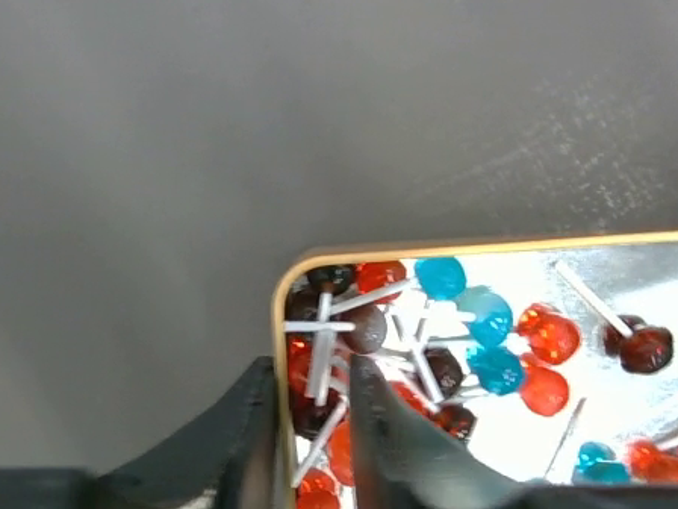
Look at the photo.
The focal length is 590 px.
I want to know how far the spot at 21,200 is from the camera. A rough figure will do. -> roughly 17 cm
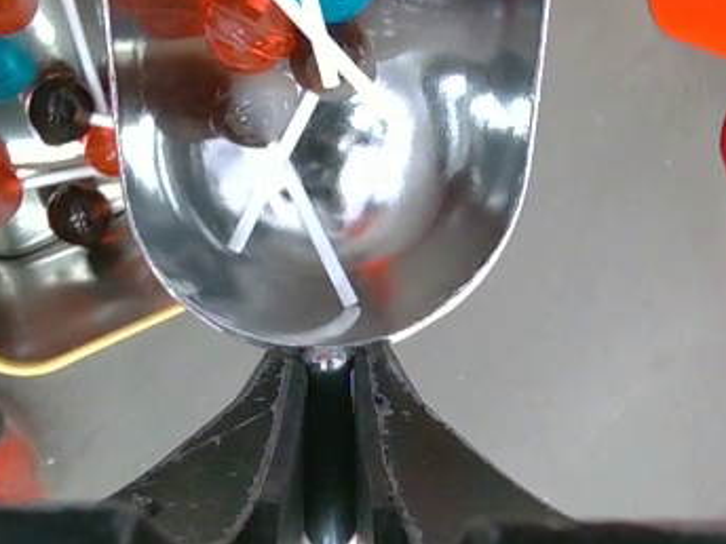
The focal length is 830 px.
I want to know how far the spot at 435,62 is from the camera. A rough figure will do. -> roughly 13 cm
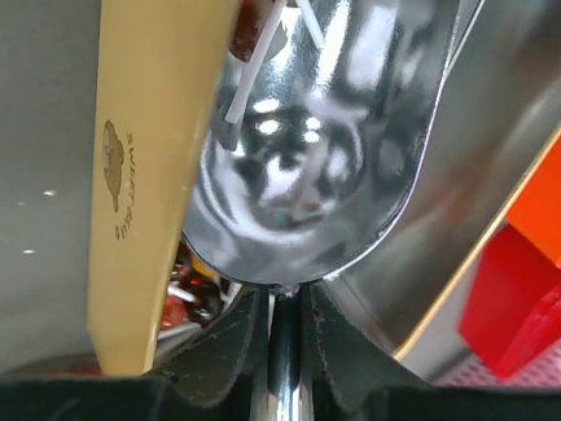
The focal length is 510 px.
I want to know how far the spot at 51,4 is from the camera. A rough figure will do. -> roughly 10 cm
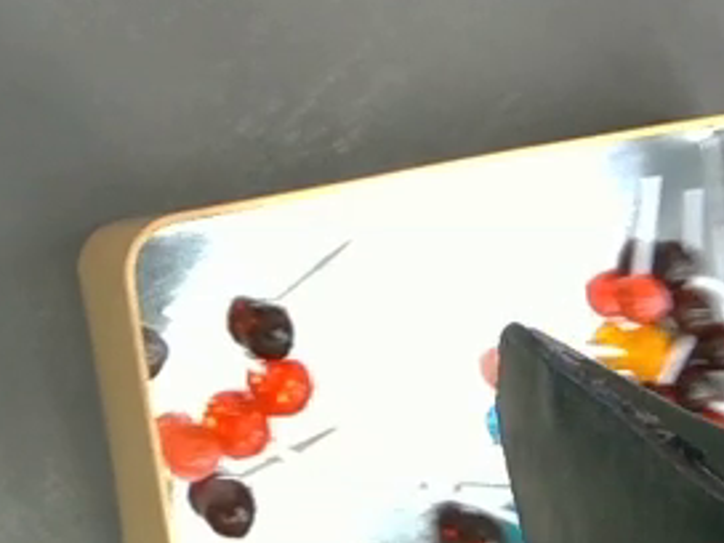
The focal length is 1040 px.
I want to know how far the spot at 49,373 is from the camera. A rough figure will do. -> roughly 24 cm
